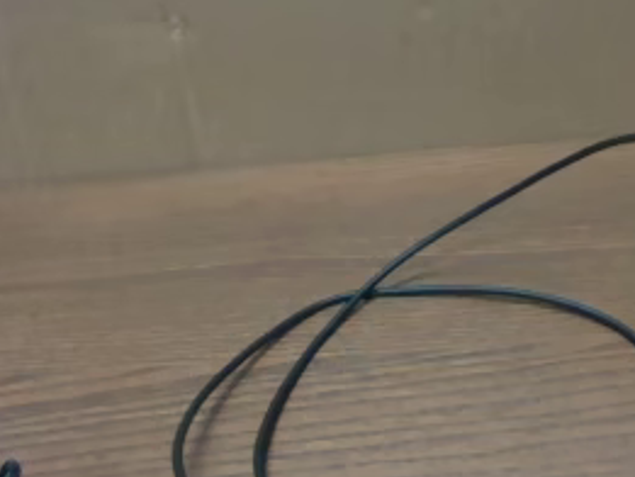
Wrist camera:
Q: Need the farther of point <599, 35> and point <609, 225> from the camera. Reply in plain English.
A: Point <599, 35> is farther.
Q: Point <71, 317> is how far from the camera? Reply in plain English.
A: Its depth is about 19.2 inches.
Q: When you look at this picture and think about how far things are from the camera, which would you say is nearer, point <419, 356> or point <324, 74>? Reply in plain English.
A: Point <419, 356> is closer.
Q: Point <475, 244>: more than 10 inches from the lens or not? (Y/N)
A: Y
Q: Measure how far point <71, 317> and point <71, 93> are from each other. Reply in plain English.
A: Somewhere around 9.1 inches.
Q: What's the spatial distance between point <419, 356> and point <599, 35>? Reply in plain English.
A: That's roughly 12.5 inches.
